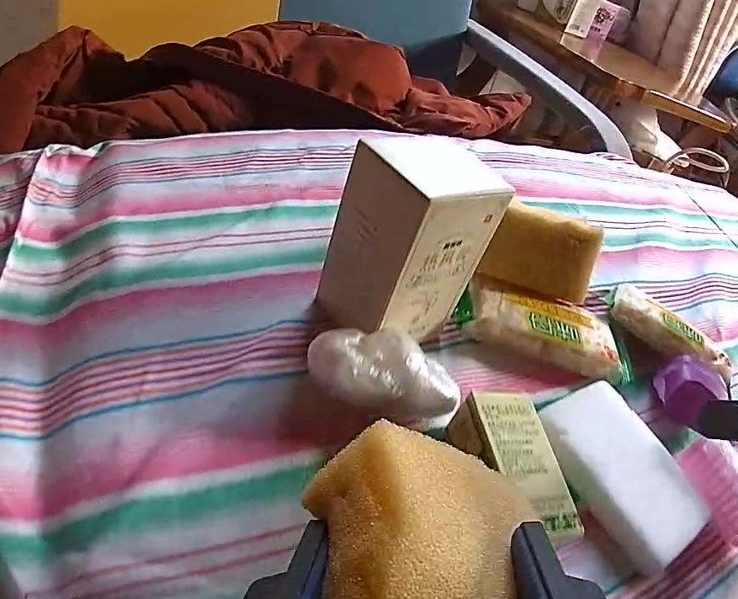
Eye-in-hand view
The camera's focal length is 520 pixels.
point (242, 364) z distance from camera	9 in
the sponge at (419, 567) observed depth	3 in
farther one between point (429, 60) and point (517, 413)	point (429, 60)
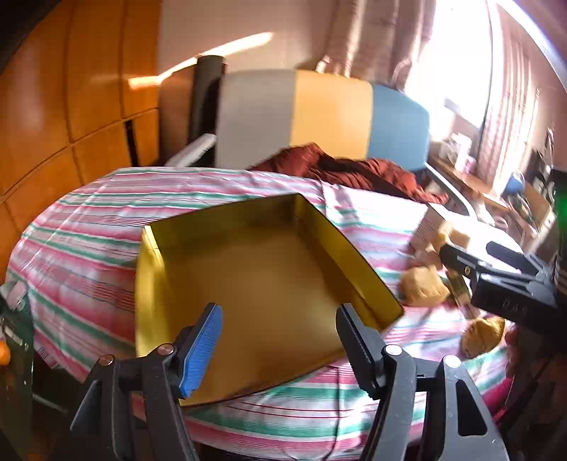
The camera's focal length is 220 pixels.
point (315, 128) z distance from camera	36 in
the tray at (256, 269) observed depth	12 in
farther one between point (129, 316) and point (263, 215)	point (263, 215)
